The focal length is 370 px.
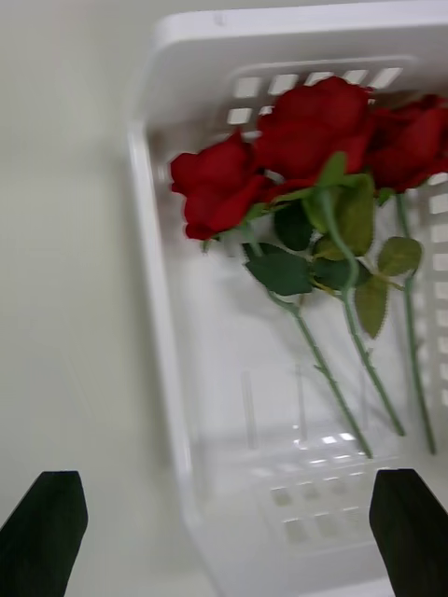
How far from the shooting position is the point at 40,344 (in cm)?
31.7

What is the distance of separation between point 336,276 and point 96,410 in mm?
236

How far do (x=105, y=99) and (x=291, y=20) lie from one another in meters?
0.172

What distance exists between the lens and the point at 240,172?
0.251 meters

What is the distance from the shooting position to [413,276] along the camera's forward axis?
325 millimetres

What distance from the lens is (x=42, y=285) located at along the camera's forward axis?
1.028 feet

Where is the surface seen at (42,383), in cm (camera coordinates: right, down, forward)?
(-15.5, 7.4, 32.0)

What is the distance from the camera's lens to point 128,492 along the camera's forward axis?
0.335 meters

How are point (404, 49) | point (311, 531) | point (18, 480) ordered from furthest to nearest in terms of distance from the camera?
point (18, 480) → point (311, 531) → point (404, 49)

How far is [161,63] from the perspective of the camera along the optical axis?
21.4cm

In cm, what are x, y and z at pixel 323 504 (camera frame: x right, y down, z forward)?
(8.9, 17.4, 30.9)

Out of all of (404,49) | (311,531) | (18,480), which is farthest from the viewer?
(18,480)

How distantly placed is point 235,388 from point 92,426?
13.2 cm

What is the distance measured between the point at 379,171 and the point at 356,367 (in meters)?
0.172

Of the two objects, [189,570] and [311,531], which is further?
[189,570]

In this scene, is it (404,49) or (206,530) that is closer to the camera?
(404,49)

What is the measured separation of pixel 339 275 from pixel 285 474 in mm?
192

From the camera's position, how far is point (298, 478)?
0.337 m

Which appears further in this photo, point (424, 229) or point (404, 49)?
point (424, 229)

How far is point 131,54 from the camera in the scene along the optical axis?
304 mm

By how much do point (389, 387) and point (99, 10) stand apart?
415 mm

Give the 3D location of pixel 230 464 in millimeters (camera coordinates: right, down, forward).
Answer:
(10, 150, 333)

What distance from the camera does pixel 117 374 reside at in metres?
0.326
